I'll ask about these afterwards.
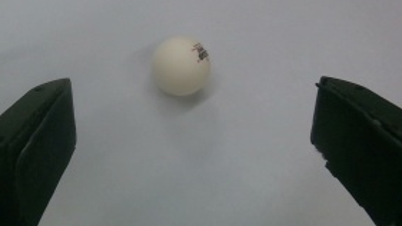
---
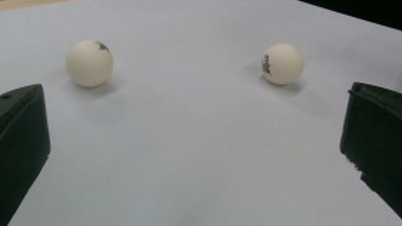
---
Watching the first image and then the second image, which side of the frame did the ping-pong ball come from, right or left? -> right
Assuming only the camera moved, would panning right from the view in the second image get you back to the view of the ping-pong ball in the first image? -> no
